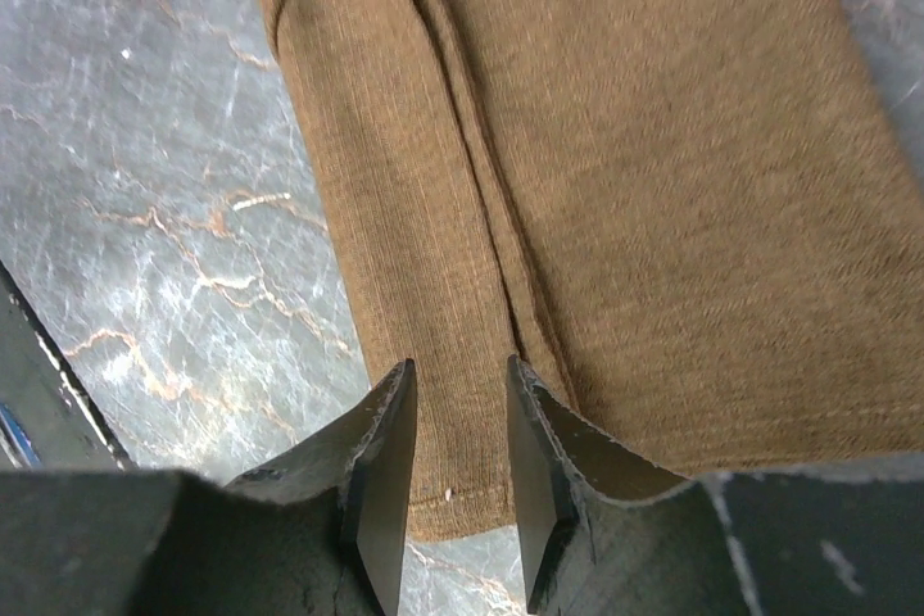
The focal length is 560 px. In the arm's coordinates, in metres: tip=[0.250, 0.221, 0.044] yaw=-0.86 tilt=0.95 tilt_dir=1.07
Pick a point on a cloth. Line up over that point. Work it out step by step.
Cloth: at (626, 205)
Spot straight below the gripper: (514, 357)
Gap right in the picture: about 0.037 m
Gap up in the picture: about 0.047 m
Picture right, in the arm's axes = (cos(yaw), sin(yaw)) = (cos(-0.86), sin(-0.86)) = (0.652, -0.758)
Picture up, in the arm's axes = (-sin(yaw), cos(yaw)) = (0.758, 0.652)
Move = gap right * picture right + gap up * picture up = 0.037 * (0.652, -0.758) + 0.047 * (0.758, 0.652) = (0.060, 0.003) m
Goal = tip + move = (0.250, 0.221) + (0.060, 0.003) = (0.310, 0.224) m
Length of the move = sqrt(0.060^2 + 0.003^2) = 0.060 m
Already lined up (within 0.02 m)? 0.060 >= 0.02, so no
